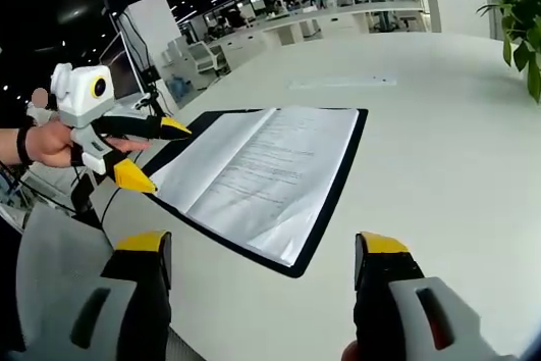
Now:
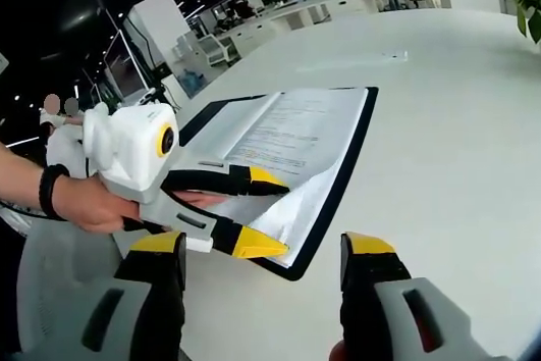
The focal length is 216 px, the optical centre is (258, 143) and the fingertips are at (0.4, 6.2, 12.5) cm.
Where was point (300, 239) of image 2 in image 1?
[299, 241]
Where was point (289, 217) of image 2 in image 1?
[288, 223]
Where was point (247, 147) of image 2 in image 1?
[246, 158]
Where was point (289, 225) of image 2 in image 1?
[289, 230]
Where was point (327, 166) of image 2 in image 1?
[322, 179]
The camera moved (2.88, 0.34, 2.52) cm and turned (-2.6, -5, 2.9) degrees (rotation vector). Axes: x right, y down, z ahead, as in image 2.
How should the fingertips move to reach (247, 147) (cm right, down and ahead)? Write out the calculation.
Match in image 1: (246, 158)
Lens distortion: small
Corrected for the turn = (246, 158) rotated by (2.6, 5, -2.9) degrees = (265, 148)
Disparity in x = 265 − 247 = 18 px
Pixels from centre = 265 − 258 = 7 px
Depth = (focal length × move right − pixels from centre × move ahead) / disparity = (216 × 2.88 − 7 × 2.52) / 18 = (622.08 − 17.64) / 18 = 604.44 / 18 = 33.6 cm
Right of the camera ≈ -1.9 cm
Down from the camera ≈ 0.6 cm
From the fingertips = (right, down, depth) − fingertips = (-1.9, 0.6, 33.6) − (0.4, 6.2, 12.5) = (-2.3, -5.6, 21.1) cm
Between the fingers? no
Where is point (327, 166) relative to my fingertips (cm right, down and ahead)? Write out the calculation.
Match in image 1: (322, 179)
Lens distortion: small
Corrected for the turn = (322, 179) rotated by (2.6, 5, -2.9) degrees = (344, 166)
Disparity in x = 344 − 327 = 17 px
Pixels from centre = 344 − 258 = 86 px
Depth = (focal length × move right − pixels from centre × move ahead) / disparity = (216 × 2.88 − 86 × 2.52) / 17 = (622.08 − 216.72) / 17 = 405.36 / 17 = 23.8 cm
Right of the camera ≈ 7.9 cm
Down from the camera ≈ 2.7 cm
From the fingertips = (right, down, depth) − fingertips = (7.9, 2.7, 23.8) − (0.4, 6.2, 12.5) = (7.5, -3.5, 11.3) cm
Between the fingers? no
